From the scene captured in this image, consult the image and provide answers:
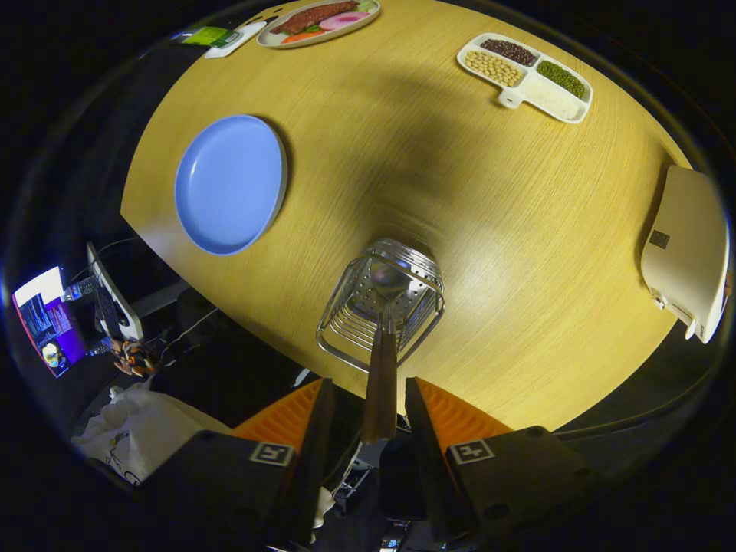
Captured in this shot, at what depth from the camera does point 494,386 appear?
0.919ft

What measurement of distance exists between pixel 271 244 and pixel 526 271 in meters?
0.29

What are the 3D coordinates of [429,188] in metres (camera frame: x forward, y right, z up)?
(0.226, 0.059, 0.097)

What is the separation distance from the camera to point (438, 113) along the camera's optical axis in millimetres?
195

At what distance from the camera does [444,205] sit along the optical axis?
0.747ft

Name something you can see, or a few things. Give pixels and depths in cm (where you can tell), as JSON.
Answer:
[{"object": "brown wooden handle", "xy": [379, 392]}, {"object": "wooden table", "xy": [504, 231], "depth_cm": 22.0}, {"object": "white appliance", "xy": [688, 253]}, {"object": "blue plate", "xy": [229, 184], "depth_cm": 26.9}, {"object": "wire cutlery holder", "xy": [380, 306]}, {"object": "lit screen", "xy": [47, 317]}]

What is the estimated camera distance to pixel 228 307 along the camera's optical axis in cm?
35.1

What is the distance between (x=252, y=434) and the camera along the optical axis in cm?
7.1

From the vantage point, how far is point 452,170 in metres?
0.21

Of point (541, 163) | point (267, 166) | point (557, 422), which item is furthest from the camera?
point (557, 422)

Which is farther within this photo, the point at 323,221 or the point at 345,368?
the point at 345,368

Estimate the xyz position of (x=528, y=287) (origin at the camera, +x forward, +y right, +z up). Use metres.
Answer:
(0.231, 0.173, -0.012)

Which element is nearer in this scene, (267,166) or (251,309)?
(267,166)

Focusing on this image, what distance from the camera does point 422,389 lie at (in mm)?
116

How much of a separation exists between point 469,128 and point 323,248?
0.22m

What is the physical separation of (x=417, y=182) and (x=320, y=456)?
0.25 m

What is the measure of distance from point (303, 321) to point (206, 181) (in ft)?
0.87

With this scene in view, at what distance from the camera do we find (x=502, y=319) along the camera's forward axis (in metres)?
0.25
